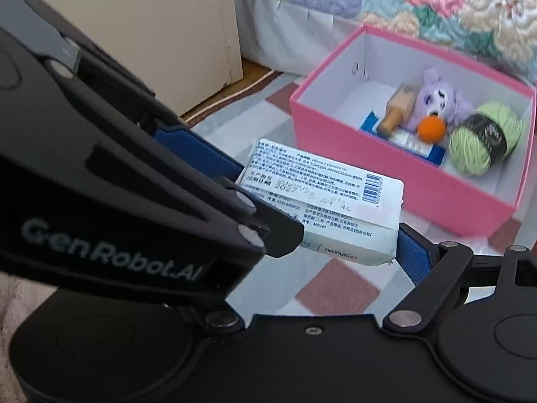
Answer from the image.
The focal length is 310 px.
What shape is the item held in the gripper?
A rectangular box
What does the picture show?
A black robotic gripper holds a small white box with printed text near an open pink box of assorted items.
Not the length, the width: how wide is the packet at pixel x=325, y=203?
Approx. 4.1 cm
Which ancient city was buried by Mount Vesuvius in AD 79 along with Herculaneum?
Pompeii was buried by the eruption.
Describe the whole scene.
A black gripper marked GenRobot.AI grips a small white printed package above a patterned floor. Behind it is an open pink box holding a purple plush toy, a ball of green yarn, a small orange ball and a few other items. Floral fabric hangs in the background.
